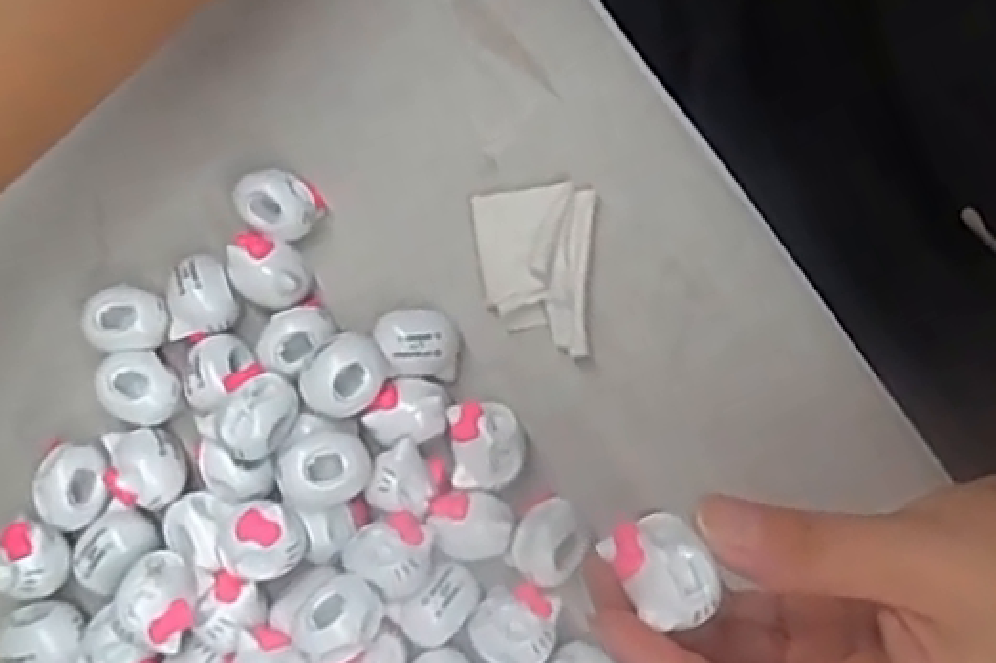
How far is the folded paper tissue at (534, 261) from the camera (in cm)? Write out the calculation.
Opposite edges: (570, 181), (570, 358)
Real span ≈ 5.5 cm
Apparent span = 358 - 181 = 177 px
Focal length ≈ 1100 px
Distance = focal length * real span / apparent span = 1100 * 5.5 / 177 = 34.2 cm
